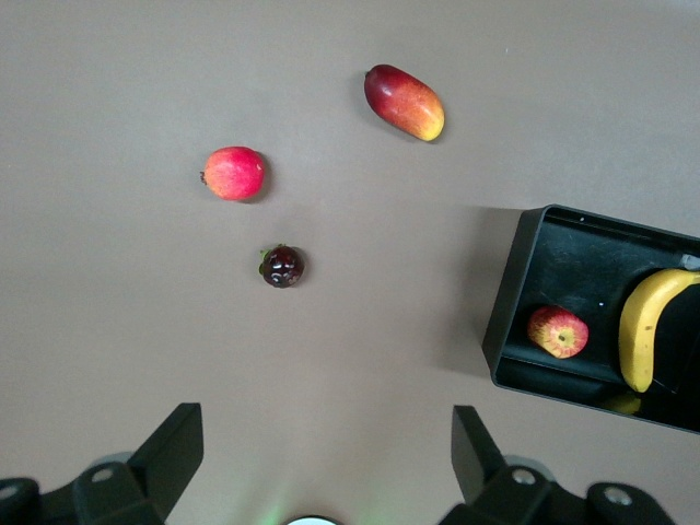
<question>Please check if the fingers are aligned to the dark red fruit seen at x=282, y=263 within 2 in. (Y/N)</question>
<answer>N</answer>
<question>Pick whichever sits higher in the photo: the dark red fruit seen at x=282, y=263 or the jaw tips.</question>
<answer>the dark red fruit seen at x=282, y=263</answer>
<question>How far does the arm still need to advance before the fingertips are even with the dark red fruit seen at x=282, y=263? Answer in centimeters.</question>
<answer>43.3 cm</answer>
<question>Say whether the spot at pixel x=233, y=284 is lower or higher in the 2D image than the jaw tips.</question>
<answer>higher</answer>
